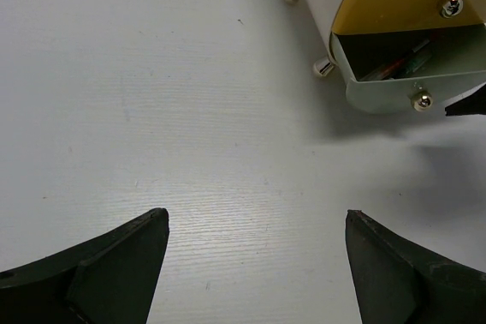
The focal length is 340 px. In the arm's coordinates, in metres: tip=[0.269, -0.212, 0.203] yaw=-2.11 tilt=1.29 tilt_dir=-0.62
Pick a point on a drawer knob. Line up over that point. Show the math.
Drawer knob: at (451, 6)
Going straight down, the gripper lands at: (208, 271)
Offset right in the image ≈ 0.201 m
Offset up in the image ≈ 0.237 m
Image right, in the arm's axes = (cos(yaw), sin(yaw)) = (cos(-2.11), sin(-2.11)) = (-0.513, -0.858)
Image up, in the arm's axes = (-sin(yaw), cos(yaw)) = (0.858, -0.513)
Move = offset right · image right + offset up · image up = 0.201 · (-0.513, -0.858) + 0.237 · (0.858, -0.513) = (0.100, -0.294) m
New position = tip + move = (0.269, -0.212) + (0.100, -0.294) = (0.369, -0.506) m
Distance to move = √(0.100² + (-0.294)²) = 0.311 m
Already lined up (within 0.02 m)? 0.311 ≥ 0.02, so no
